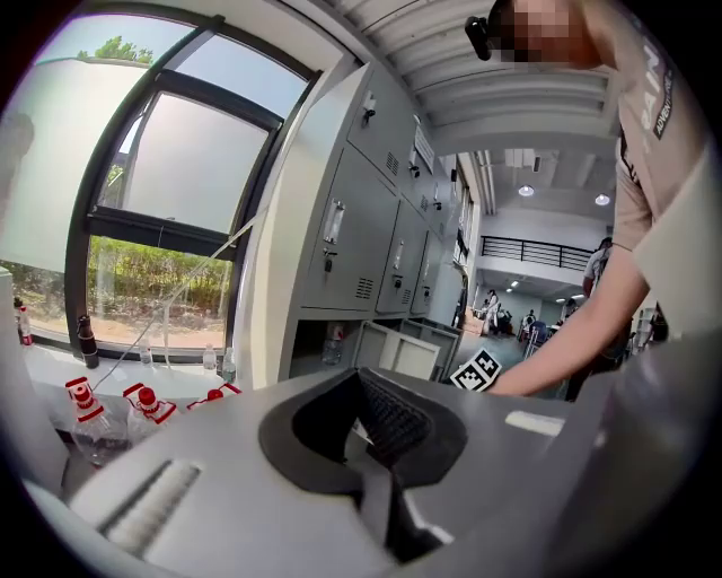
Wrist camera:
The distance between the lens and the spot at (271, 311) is 0.428 meters.
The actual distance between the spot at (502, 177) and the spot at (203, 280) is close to 6.687 meters.
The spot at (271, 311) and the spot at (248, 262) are 0.448 meters apart.
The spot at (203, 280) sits 0.720 meters from the camera.
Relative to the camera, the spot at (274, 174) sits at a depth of 0.722 meters.
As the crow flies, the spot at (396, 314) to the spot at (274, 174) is 0.908 meters.
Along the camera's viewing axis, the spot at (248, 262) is 0.721 meters out.
